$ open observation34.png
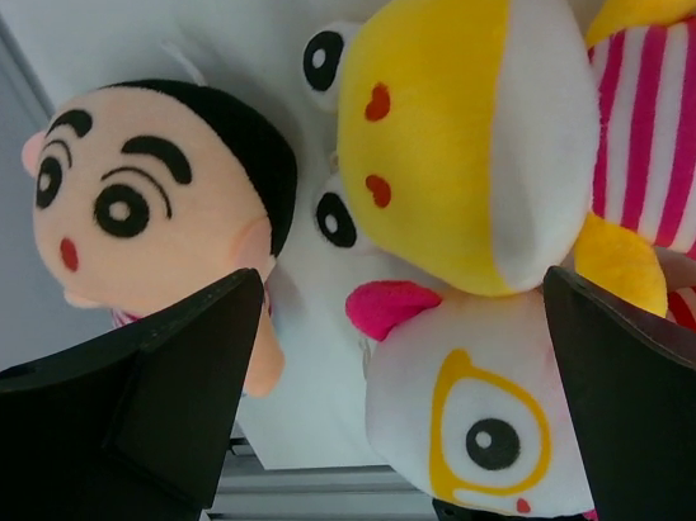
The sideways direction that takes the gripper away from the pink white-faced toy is left.
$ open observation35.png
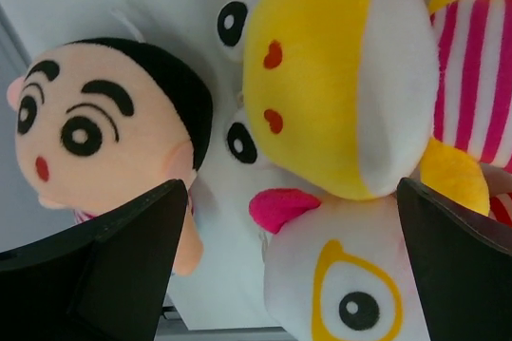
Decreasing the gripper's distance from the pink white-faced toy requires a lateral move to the right.
